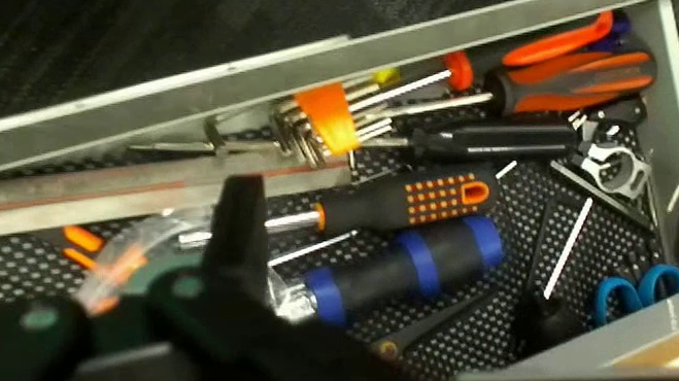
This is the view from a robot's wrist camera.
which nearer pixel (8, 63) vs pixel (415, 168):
pixel (415, 168)
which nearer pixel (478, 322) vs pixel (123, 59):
pixel (478, 322)
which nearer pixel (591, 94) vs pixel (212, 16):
pixel (591, 94)
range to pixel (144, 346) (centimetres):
11
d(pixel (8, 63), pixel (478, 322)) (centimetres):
98
